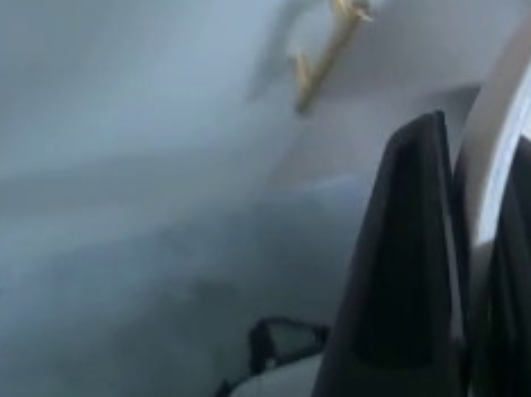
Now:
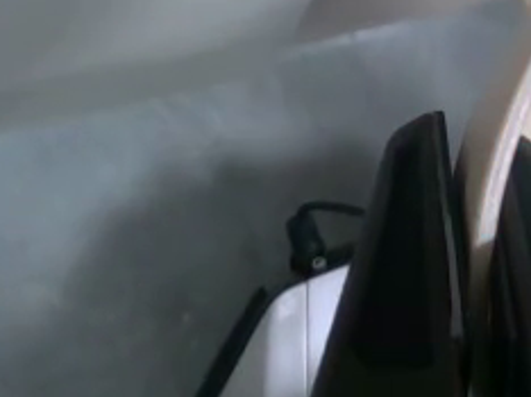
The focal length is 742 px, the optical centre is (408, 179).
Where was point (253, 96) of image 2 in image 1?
[229, 229]
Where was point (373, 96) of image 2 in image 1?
[326, 230]
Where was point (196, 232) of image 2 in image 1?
[176, 338]
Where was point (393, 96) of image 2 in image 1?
[342, 231]
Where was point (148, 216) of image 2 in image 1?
[139, 324]
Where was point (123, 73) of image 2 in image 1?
[135, 220]
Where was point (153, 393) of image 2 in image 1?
out of view
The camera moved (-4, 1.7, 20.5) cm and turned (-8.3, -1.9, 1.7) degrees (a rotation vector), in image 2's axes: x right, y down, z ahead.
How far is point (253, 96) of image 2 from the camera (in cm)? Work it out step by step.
Same point in image 1: (229, 229)
Lens distortion: small
Corrected for the turn = (229, 229) rotated by (8.3, 1.9, -1.7) degrees = (255, 126)
Shift in y = 126 - 96 = 30 px
Pixels from centre = 126 - 179 = -53 px
Depth = (focal length * move down - pixels from centre * move ahead) / shift = (742 * 1.7 - (-53) * 20.5) / 30 = (1261.4 - (-1086.5)) / 30 = 2347.9 / 30 = 78.3 cm
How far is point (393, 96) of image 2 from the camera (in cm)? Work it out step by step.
Same point in image 1: (342, 231)
Lens distortion: small
Corrected for the turn = (342, 231) rotated by (8.3, 1.9, -1.7) degrees = (367, 125)
Shift in y = 125 - 96 = 29 px
Pixels from centre = 125 - 179 = -54 px
Depth = (focal length * move down - pixels from centre * move ahead) / shift = (742 * 1.7 - (-54) * 20.5) / 29 = (1261.4 - (-1107)) / 29 = 2368.4 / 29 = 81.7 cm
